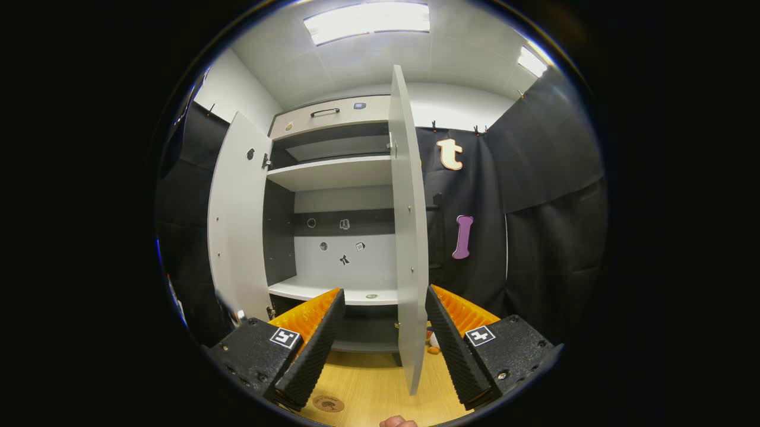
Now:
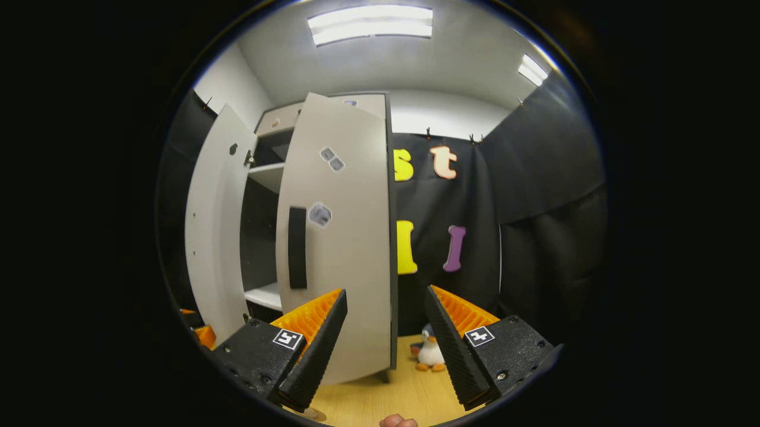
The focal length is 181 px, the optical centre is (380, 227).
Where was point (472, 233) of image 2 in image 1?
[479, 222]
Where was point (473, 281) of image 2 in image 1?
[481, 268]
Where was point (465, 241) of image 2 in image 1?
[473, 230]
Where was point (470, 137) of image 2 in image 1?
[474, 129]
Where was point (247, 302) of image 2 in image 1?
[270, 296]
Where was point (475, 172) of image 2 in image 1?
[481, 162]
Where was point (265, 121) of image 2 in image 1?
[277, 124]
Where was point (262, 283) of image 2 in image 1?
[284, 277]
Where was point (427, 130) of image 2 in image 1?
[433, 123]
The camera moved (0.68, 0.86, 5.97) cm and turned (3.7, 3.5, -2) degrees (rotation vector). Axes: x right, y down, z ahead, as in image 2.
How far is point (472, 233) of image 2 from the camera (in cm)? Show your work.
Match in image 1: (479, 222)
Lens distortion: too large to triangulate
Depth ≈ 94.4 cm
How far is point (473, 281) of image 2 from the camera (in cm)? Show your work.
Match in image 1: (481, 268)
Lens distortion: too large to triangulate
Depth ≈ 91.7 cm
